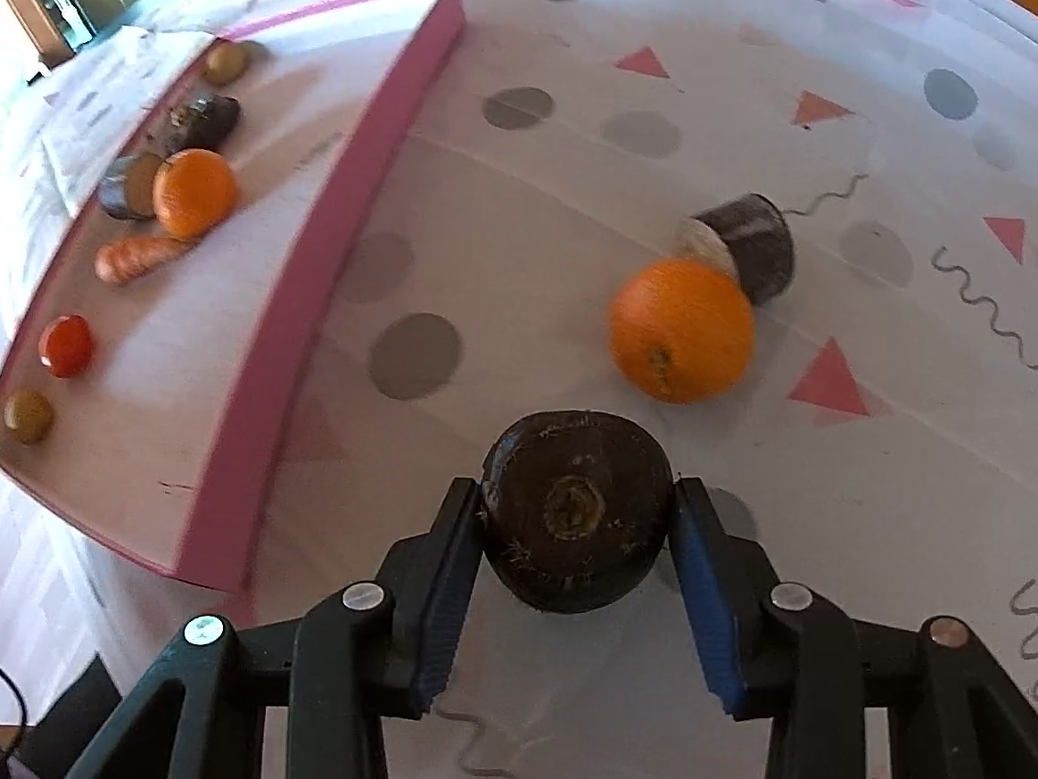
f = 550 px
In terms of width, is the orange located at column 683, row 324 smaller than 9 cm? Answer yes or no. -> yes
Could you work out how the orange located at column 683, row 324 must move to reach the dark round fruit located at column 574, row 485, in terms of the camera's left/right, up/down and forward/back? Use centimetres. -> 2.7 cm to the left, 3.4 cm down, 2.6 cm back
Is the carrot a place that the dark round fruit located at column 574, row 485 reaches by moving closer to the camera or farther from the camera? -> farther
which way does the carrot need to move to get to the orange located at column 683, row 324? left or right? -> right
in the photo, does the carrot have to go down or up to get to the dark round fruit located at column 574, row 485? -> down
